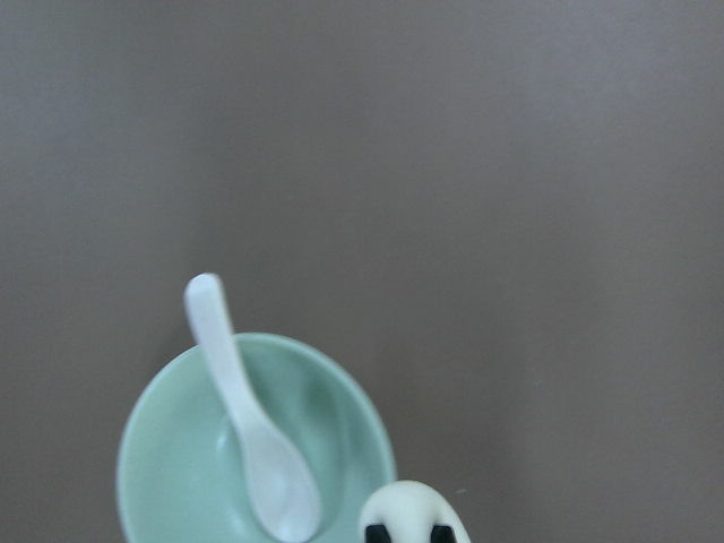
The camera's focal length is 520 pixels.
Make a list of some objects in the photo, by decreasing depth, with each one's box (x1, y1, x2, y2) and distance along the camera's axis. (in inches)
white spoon: [184, 274, 321, 543]; 10.8 in
light green bowl: [117, 334, 396, 543]; 10.6 in

